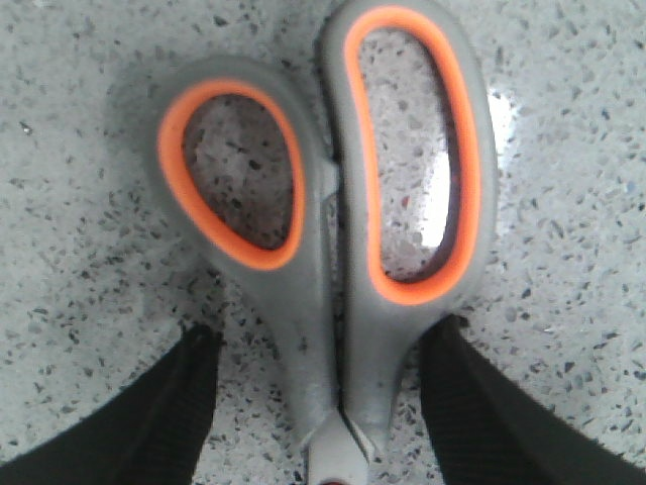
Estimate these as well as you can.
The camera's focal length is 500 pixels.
> Tell me the distance from the camera to the spot at (239, 125).
0.118 meters
> I want to know how far the spot at (467, 244) is from the camera.
0.111 meters
> I need to know if the spot at (341, 431) is closer than 0.05 meters to the camera. Write 1 for yes and 0 for no.
0
